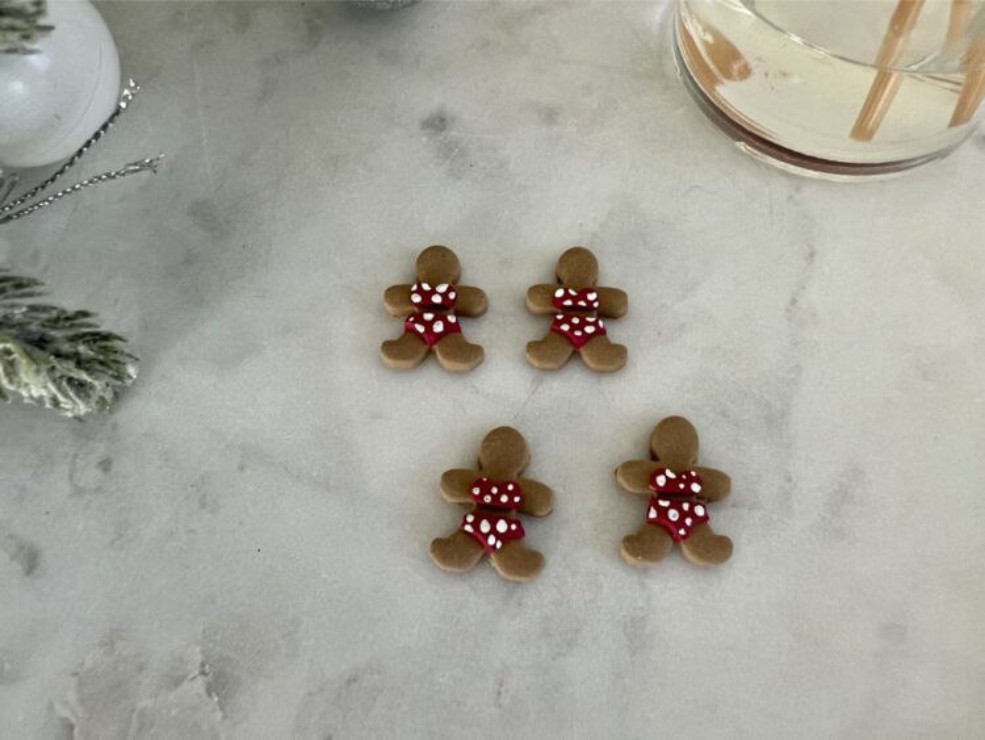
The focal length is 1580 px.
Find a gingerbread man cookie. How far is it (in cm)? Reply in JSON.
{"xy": [494, 510], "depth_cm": 24.9}
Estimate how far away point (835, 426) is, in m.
0.26
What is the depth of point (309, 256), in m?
0.27
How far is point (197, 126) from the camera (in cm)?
28.2
